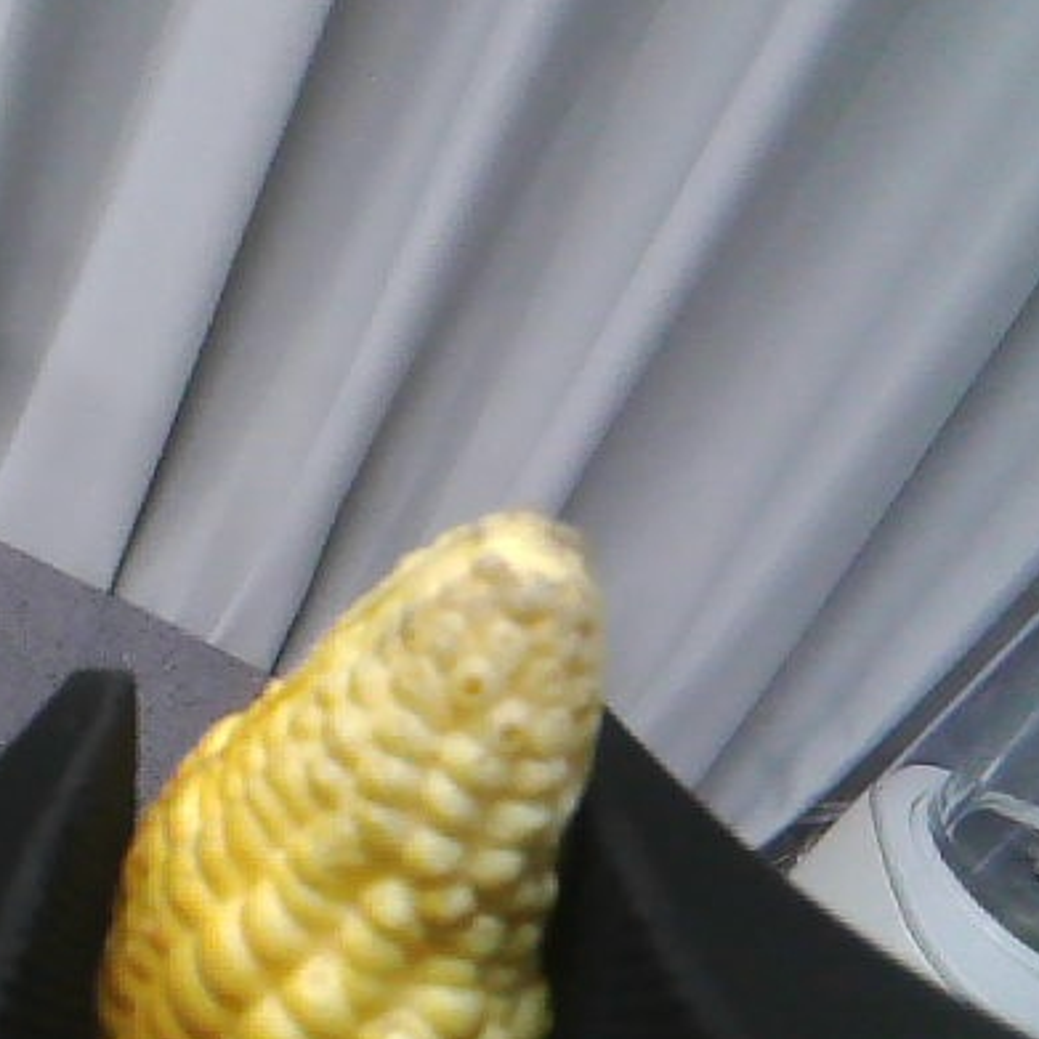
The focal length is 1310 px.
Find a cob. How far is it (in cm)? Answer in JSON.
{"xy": [338, 891], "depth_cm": 9.1}
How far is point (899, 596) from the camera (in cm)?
76.9
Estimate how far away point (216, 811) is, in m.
0.10
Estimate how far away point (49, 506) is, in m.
0.88
